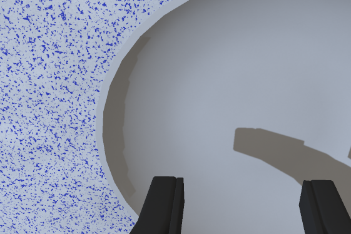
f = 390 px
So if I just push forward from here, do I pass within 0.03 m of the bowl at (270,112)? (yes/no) yes
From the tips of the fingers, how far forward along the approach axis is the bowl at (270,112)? 0.049 m
